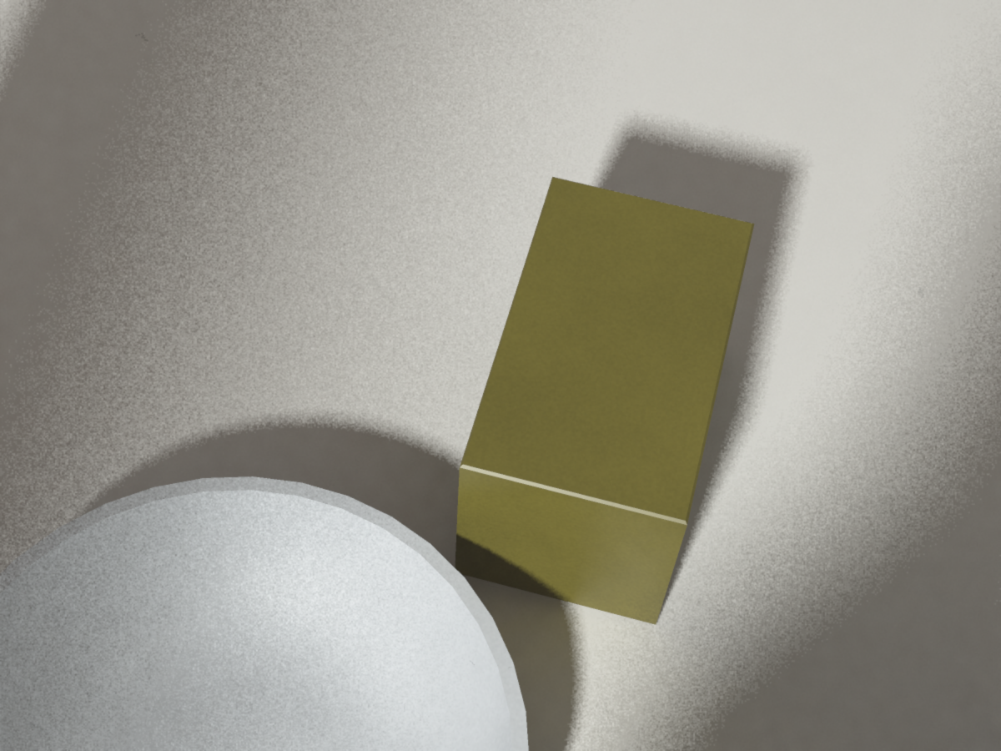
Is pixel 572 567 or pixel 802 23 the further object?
pixel 802 23

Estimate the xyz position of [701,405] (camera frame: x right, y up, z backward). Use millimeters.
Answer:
(38, -6, -301)

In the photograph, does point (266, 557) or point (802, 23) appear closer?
point (266, 557)

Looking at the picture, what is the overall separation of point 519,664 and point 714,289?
8.6cm

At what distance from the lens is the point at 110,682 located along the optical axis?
1.012ft

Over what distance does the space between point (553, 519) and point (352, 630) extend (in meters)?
0.05

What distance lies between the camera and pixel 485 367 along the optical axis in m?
0.36

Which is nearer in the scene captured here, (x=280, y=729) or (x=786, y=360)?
(x=280, y=729)

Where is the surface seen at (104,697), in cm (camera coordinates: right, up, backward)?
(-7.7, -6.3, -30.7)

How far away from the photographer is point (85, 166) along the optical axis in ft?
1.26

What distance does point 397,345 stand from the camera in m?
0.36

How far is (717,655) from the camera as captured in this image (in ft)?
1.06

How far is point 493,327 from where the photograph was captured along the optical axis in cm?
36.4

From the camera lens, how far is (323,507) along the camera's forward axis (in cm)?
31.0

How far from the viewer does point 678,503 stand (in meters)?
0.29

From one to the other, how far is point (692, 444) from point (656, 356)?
0.067 ft

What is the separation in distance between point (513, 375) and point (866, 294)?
112mm

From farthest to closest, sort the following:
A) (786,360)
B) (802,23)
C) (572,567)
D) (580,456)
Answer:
(802,23), (786,360), (572,567), (580,456)

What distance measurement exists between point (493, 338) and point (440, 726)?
3.85 inches

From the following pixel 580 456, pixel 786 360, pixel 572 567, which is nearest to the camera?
pixel 580 456

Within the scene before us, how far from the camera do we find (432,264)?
0.37 metres

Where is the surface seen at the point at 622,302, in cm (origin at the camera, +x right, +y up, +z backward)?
(2.4, 1.5, -31.3)

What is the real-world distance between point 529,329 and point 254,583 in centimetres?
7.6
